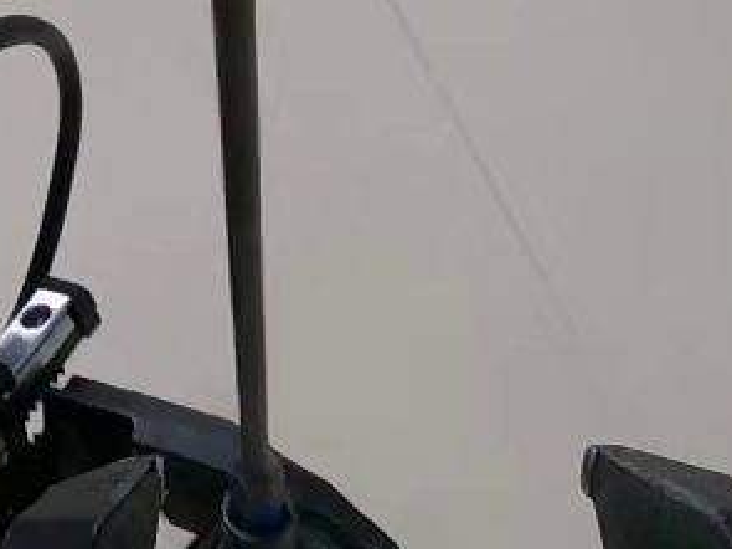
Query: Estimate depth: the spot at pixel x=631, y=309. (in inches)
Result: 16.9in
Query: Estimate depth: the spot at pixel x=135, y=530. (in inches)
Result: 3.4in
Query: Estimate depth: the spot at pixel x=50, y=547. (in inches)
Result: 2.9in
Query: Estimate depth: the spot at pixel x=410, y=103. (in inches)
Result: 21.0in
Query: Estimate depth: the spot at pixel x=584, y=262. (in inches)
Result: 17.7in
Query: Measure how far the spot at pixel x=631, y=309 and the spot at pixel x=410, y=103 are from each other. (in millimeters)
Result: 173mm
